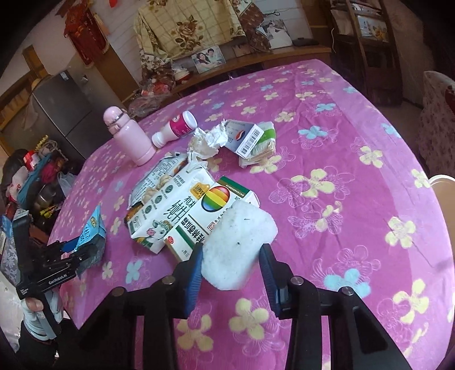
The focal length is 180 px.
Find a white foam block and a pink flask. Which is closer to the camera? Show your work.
White foam block: at (233, 246), depth ≈ 11.7 cm
Pink flask: at (135, 143), depth ≈ 34.5 cm
Comparison: 11.7 < 34.5
Answer: white foam block
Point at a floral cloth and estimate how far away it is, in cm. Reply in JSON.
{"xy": [351, 202], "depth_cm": 15.0}
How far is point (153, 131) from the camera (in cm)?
52.9
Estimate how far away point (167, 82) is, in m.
1.154
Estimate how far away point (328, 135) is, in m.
0.213
